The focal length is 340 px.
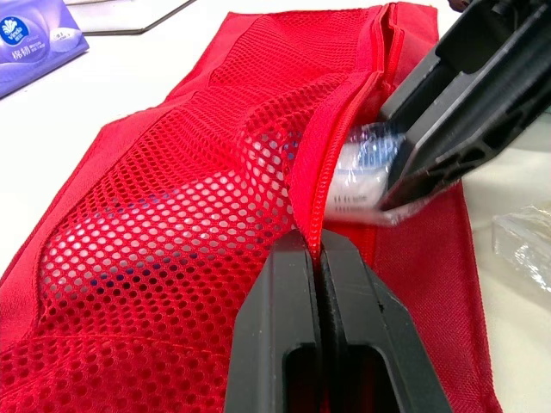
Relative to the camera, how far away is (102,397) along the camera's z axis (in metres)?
0.094

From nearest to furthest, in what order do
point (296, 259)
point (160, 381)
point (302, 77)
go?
point (296, 259) → point (160, 381) → point (302, 77)

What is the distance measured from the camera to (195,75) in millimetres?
247

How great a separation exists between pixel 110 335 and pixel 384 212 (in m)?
0.102

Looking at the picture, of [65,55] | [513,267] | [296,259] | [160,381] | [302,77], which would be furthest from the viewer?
[65,55]

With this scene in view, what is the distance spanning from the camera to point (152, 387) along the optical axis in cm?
9.4

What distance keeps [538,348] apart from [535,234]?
0.147 ft

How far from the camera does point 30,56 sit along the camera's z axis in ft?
1.108

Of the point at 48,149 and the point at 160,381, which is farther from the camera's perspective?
the point at 48,149

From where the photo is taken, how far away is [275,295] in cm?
6.3

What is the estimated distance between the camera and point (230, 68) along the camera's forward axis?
221 millimetres

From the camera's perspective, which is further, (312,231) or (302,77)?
(302,77)

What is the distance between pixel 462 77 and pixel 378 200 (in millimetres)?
46

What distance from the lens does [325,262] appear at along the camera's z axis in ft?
0.242

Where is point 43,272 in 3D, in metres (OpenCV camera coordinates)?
(-0.090, 0.024, 0.130)

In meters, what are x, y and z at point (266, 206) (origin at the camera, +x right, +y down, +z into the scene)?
(-0.004, -0.001, 0.128)

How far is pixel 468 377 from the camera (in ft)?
0.328

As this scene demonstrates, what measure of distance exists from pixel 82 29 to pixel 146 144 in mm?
368

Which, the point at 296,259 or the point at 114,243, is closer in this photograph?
the point at 296,259

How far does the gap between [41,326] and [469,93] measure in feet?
0.511

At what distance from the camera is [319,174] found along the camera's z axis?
93 millimetres

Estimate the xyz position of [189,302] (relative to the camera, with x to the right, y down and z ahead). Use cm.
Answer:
(-2.9, 3.0, 11.2)

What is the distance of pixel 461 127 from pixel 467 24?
0.153 feet
